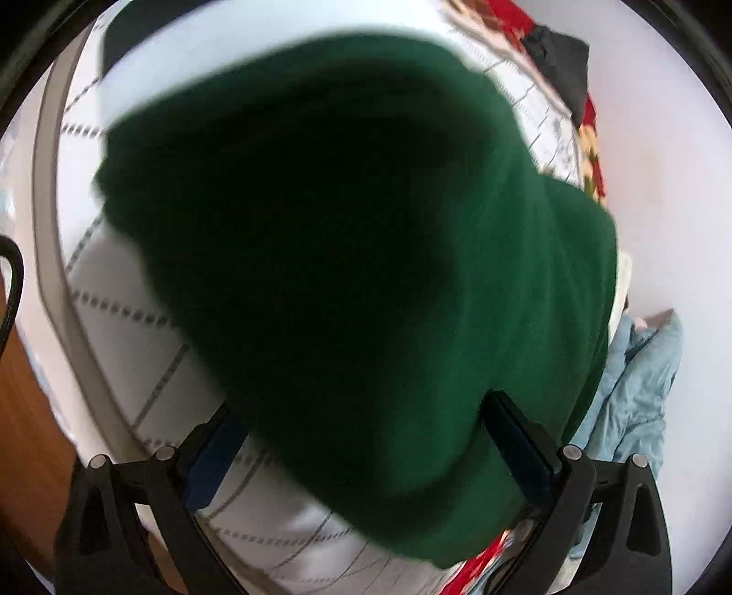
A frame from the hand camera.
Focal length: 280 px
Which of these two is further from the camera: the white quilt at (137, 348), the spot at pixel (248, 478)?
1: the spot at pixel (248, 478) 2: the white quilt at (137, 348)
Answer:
1: the spot at pixel (248, 478)
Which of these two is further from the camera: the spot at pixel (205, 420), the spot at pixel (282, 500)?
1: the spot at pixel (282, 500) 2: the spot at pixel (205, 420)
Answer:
1: the spot at pixel (282, 500)
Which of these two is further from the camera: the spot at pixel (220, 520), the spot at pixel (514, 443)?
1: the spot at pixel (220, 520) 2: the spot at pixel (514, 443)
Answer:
1: the spot at pixel (220, 520)
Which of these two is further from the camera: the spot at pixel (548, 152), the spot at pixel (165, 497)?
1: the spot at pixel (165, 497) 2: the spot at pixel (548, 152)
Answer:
2: the spot at pixel (548, 152)
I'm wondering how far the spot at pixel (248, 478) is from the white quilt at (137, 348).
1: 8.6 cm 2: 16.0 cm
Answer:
1: 8.6 cm
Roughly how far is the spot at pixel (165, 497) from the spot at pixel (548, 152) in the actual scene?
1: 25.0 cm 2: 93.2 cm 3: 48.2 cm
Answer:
3: 48.2 cm
